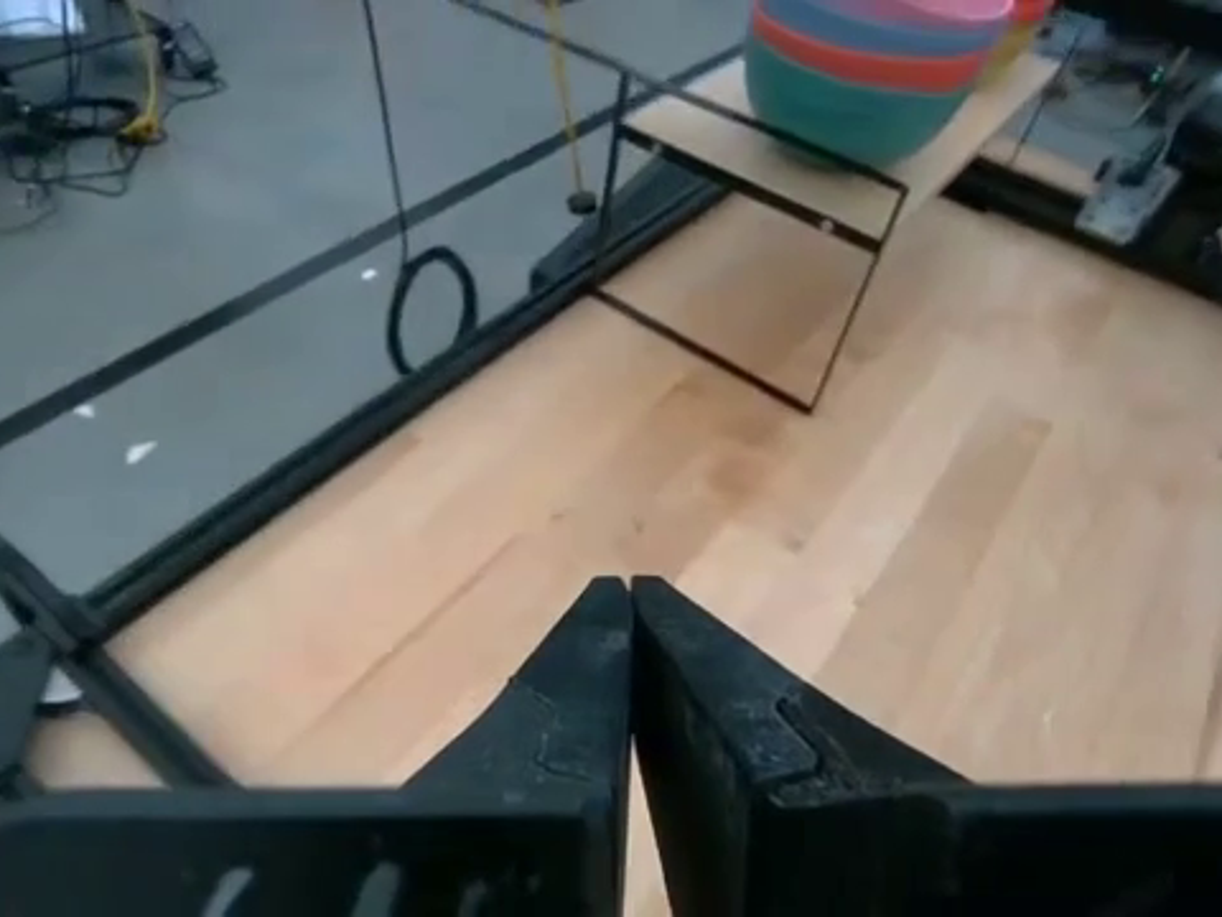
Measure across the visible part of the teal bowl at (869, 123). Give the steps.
Actual size: about 12.0 cm
Opposite edges: (747, 86), (938, 130)
Apparent size = sqrt((938 - 747)^2 + (130 - 86)^2) = 196 px
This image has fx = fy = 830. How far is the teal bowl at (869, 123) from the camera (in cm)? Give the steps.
Distance = focal length * actual size / apparent size = 830 * 12.0 / 196 = 50.8 cm
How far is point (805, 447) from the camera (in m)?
0.582
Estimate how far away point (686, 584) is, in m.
0.493
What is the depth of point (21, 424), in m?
1.584
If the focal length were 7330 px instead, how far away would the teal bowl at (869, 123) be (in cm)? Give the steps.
Distance = focal length * actual size / apparent size = 7330 * 12.0 / 196 = 448.8 cm
